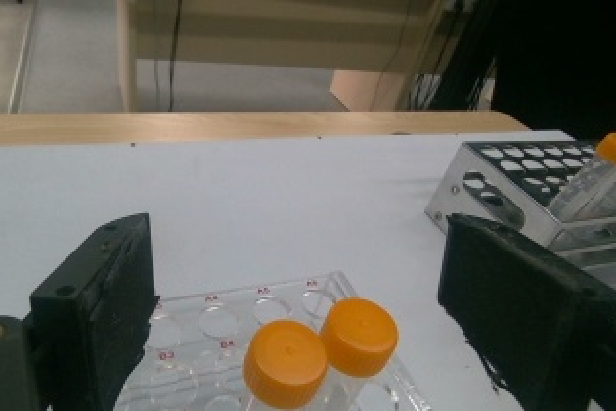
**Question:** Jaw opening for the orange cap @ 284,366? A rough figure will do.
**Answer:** 2 cm

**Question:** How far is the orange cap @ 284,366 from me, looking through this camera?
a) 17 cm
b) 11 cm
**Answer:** b

